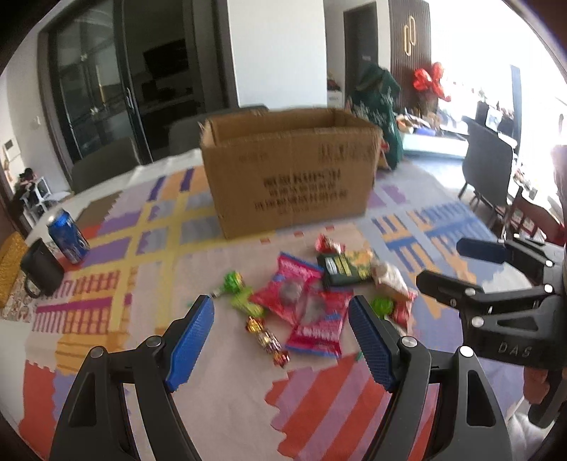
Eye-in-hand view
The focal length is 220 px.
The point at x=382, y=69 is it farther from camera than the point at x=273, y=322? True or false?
True
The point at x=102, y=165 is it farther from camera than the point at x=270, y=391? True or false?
True
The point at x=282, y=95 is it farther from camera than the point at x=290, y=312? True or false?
True
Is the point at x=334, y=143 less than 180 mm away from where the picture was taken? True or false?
False
